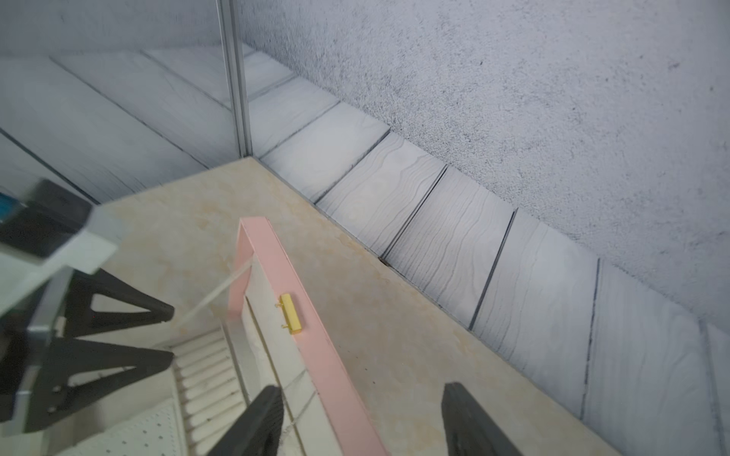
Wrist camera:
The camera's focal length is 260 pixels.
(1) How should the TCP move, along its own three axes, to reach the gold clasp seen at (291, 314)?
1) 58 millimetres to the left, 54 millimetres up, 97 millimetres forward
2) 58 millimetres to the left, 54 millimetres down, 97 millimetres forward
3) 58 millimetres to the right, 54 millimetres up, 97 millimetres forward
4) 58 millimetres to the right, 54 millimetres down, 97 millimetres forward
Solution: 2
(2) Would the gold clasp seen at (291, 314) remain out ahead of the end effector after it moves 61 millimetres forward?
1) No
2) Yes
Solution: 2
